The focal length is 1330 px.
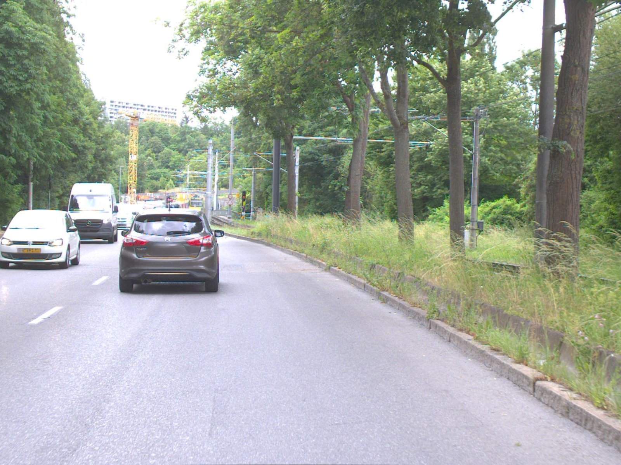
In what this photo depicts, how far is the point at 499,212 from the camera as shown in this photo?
254 feet

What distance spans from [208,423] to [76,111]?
64240 mm

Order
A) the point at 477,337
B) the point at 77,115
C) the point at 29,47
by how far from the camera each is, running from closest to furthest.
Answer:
the point at 477,337, the point at 29,47, the point at 77,115

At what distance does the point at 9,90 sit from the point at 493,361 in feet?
130

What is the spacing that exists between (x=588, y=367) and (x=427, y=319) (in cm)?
738

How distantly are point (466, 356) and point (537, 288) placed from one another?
86.6 inches

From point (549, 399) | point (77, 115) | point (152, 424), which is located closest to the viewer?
point (152, 424)

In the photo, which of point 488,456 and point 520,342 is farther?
point 520,342

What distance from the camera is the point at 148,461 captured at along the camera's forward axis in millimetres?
7991

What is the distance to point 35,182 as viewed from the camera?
77373 mm

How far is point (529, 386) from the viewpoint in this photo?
445 inches

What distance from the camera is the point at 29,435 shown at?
880cm

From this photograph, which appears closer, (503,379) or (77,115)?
(503,379)

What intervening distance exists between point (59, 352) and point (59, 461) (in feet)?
19.3

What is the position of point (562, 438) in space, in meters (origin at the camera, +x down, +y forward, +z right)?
(1.38, 9.01, 1.70)

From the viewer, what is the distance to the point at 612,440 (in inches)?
344

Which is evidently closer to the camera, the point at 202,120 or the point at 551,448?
the point at 551,448

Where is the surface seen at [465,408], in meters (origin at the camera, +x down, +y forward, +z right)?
(1.34, 10.19, 1.18)

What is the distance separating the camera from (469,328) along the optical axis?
593 inches

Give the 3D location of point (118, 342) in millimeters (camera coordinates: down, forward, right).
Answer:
(1226, 14853, -2152)

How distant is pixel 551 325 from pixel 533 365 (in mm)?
1406

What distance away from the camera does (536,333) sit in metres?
13.2

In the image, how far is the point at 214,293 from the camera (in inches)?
912
